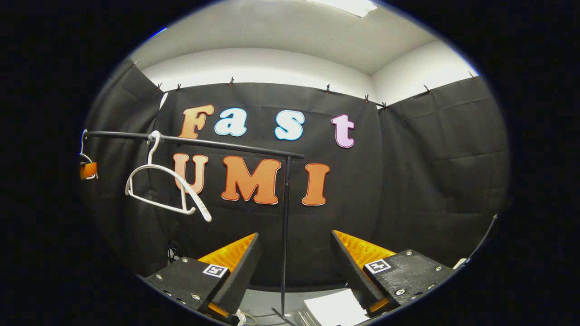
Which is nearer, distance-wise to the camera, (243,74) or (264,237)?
(264,237)

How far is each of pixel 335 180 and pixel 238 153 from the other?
72.9 centimetres

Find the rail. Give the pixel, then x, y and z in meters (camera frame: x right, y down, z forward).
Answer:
(203,142), at (-0.230, -0.070, 0.326)

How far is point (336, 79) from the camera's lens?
5.856ft

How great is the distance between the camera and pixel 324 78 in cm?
173.0

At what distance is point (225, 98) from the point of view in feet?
3.29

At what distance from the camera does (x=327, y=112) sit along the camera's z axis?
1102 mm

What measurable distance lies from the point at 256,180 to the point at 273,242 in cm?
51.4

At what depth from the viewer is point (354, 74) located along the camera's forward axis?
1.91 meters

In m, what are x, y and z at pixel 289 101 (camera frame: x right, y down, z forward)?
(-0.013, -0.603, 1.072)

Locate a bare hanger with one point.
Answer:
(167, 188)

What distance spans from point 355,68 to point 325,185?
8.878 feet

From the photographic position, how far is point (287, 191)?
487 mm

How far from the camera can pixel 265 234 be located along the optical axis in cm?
89.9

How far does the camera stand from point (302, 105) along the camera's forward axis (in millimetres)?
1079

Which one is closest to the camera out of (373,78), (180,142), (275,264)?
(180,142)

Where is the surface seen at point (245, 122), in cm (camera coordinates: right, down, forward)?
(-33.4, -36.5, 99.2)

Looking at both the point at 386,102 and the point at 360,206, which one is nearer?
the point at 360,206

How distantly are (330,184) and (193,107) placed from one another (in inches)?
53.25
